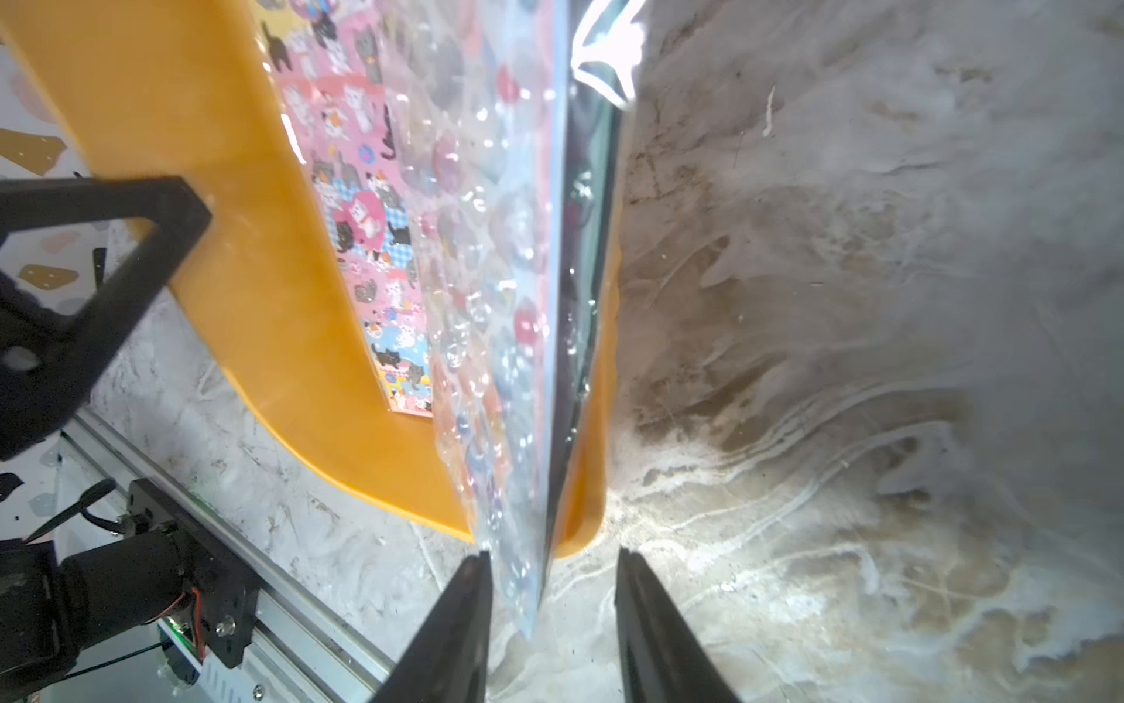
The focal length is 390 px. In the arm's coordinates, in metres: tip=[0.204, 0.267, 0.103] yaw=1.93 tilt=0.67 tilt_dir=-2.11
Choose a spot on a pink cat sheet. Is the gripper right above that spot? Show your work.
Pink cat sheet: pixel (318, 37)
Spot straight below the gripper: (647, 481)
Gap right in the image ≈ -0.082 m
Gap up in the image ≈ 0.147 m
Image right, in the arm's axes = (cos(yaw), sin(yaw)) = (cos(1.93), sin(1.93)) = (-0.352, 0.936)
Image up, in the arm's axes = (-sin(yaw), cos(yaw)) = (-0.936, -0.352)
Move = gap right × image right + gap up × image up = -0.082 × (-0.352, 0.936) + 0.147 × (-0.936, -0.352) = (-0.109, -0.128) m
Target = tip + move = (0.204, 0.267) + (-0.109, -0.128) = (0.095, 0.139) m
Distance to move = √((-0.109)² + (-0.128)²) = 0.168 m
Lined up (within 0.02 m)? 0.168 ≥ 0.02, so no
